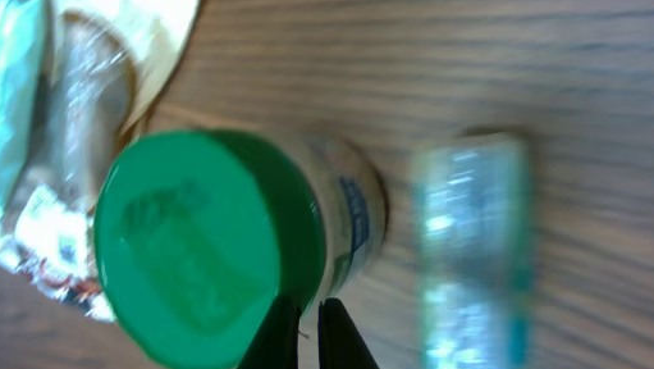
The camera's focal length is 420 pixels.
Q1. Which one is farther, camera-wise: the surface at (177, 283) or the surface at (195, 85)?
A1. The surface at (195, 85)

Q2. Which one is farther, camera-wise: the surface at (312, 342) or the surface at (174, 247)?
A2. The surface at (312, 342)

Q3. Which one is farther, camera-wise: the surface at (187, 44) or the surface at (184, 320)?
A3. The surface at (187, 44)

